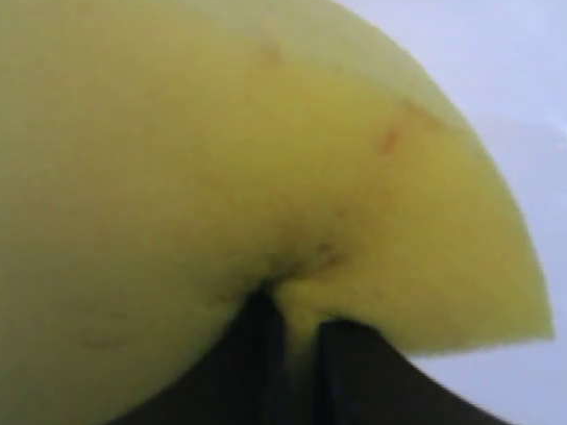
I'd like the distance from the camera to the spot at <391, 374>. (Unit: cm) Maybe 7.5 centimetres.
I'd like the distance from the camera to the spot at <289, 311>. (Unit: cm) Roughly 9.9 centimetres from the viewpoint.
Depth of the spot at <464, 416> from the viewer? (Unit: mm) Its depth is about 62 millimetres.
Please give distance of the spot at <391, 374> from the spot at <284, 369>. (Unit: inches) Just about 0.6 inches.
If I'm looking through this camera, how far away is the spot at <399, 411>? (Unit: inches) Looks like 2.5 inches.
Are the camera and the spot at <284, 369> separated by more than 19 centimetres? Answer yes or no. no
